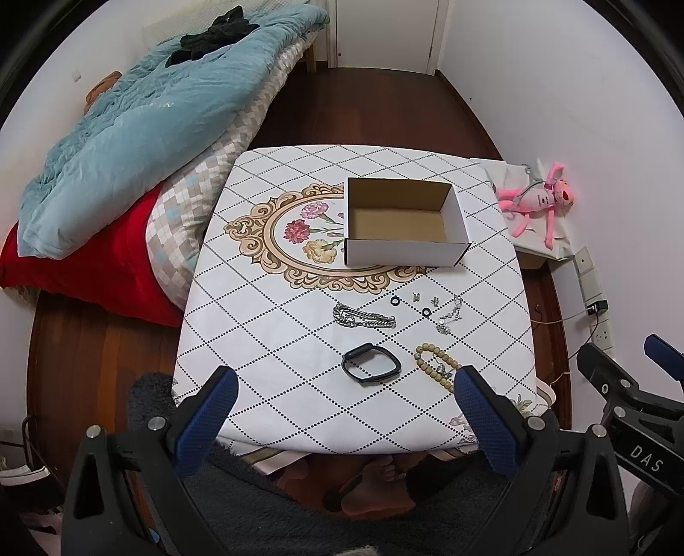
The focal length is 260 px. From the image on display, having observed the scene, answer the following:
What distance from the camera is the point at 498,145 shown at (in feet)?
3.466

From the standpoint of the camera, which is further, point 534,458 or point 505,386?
point 505,386

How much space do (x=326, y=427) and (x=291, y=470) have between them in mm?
400

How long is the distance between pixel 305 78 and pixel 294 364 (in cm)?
212.6

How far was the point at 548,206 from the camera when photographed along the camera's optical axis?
68.3 centimetres

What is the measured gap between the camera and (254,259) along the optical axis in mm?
398

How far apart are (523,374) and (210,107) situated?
0.800 m

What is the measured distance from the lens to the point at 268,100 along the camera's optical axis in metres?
0.669

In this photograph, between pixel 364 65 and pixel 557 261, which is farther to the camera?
pixel 364 65

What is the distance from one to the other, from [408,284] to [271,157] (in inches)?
15.37

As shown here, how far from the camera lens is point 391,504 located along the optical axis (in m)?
0.422

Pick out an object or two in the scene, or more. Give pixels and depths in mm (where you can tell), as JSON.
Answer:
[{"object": "silver chain bracelet", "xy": [364, 319]}, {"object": "table", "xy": [256, 342], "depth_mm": 347}, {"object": "wooden bead bracelet", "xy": [432, 365]}, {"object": "black wristband", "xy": [370, 364], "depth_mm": 338}, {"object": "empty white cardboard box", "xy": [402, 252], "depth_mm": 360}, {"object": "blue quilt", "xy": [128, 128]}]

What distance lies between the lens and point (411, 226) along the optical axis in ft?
1.379

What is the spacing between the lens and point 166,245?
15.65 inches

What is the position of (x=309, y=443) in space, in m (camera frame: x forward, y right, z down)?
(0.295, -0.045, 0.197)

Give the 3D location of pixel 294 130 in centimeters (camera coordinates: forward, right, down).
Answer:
(120.7, -27.0, -86.2)

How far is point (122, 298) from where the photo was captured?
0.505m

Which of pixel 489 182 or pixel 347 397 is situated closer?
pixel 347 397
